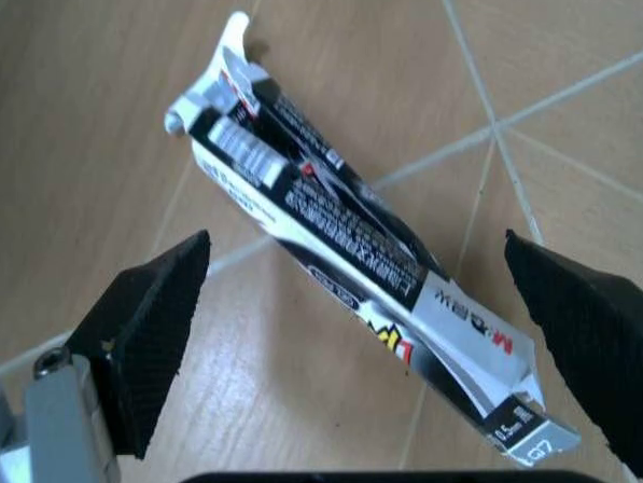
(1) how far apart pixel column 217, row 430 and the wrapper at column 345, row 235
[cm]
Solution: 10.2
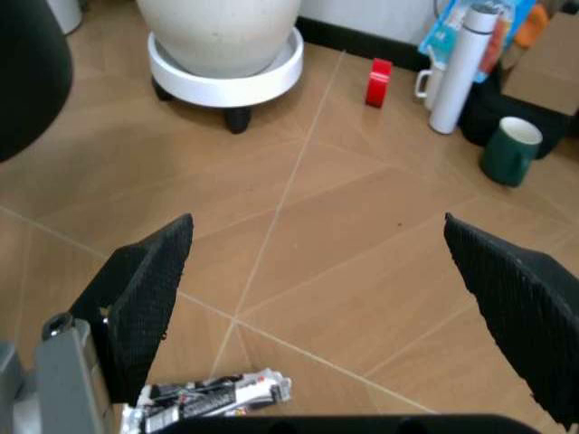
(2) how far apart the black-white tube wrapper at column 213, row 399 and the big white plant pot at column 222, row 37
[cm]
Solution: 50.2
